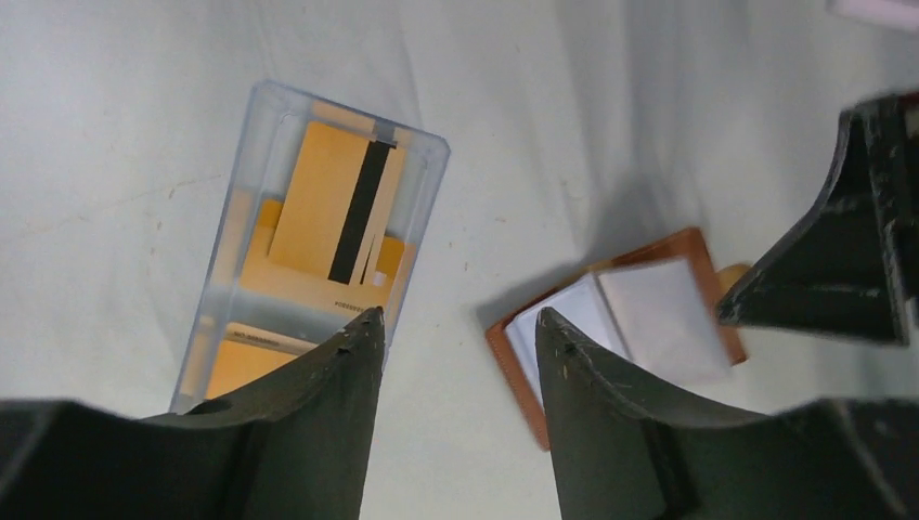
Given the gripper's current pointing direction, how far ahead of the fingertips is the thin orange-gold rectangular card seen at column 294, row 287?
A) 3.4 inches
B) 1.9 inches
A
In this picture, the thin orange-gold rectangular card seen at column 294, row 287 is left of the gripper or right?
A) left
B) right
A
